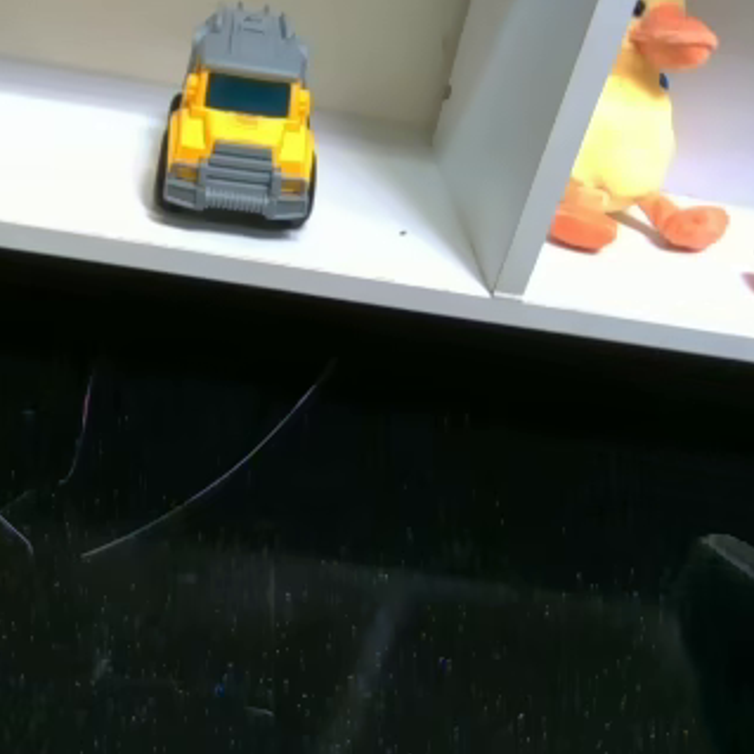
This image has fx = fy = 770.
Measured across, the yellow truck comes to 5.7 cm.
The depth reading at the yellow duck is 36.8 cm.
